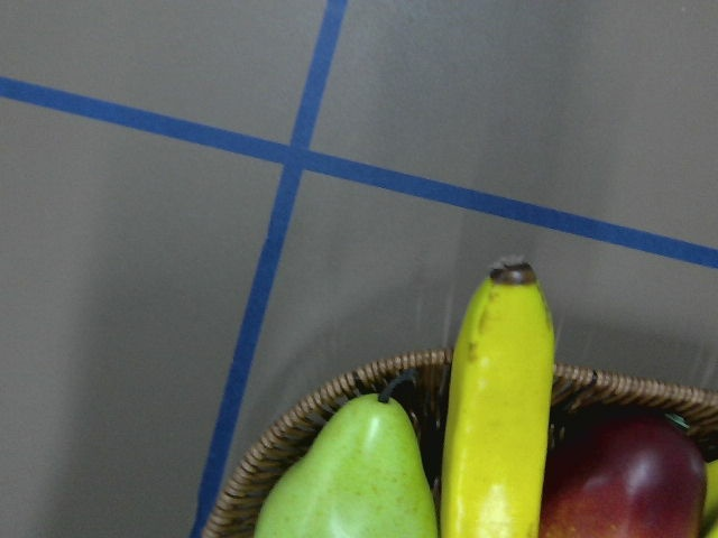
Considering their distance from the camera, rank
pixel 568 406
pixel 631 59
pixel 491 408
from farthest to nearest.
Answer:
pixel 631 59 → pixel 568 406 → pixel 491 408

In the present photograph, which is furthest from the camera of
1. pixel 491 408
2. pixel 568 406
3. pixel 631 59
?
pixel 631 59

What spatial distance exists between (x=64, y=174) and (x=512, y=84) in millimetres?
232

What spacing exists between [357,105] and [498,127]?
0.241ft

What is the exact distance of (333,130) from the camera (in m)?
0.264

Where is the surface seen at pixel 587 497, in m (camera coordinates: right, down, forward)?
(0.095, 0.096, 0.216)

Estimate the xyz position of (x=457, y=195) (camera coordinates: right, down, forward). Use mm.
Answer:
(50, -37, 266)

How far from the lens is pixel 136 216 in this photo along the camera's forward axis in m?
0.262

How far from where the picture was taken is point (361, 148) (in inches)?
10.41

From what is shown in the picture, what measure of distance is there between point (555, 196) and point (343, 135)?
114 millimetres

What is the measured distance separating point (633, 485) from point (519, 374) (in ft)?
0.251

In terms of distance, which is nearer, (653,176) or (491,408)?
(491,408)

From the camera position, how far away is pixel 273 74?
0.263 m

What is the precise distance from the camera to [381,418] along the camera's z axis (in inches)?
8.29

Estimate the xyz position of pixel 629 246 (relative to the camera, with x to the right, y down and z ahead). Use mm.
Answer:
(141, -11, 269)

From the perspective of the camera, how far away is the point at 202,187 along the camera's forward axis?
0.263 meters

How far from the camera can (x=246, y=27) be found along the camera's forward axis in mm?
262

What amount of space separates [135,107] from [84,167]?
4.0 centimetres

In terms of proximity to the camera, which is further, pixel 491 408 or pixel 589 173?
pixel 589 173

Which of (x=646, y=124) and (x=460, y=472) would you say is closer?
(x=460, y=472)

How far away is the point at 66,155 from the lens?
0.261 metres

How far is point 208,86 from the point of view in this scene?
0.859 ft

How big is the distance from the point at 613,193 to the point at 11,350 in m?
0.318
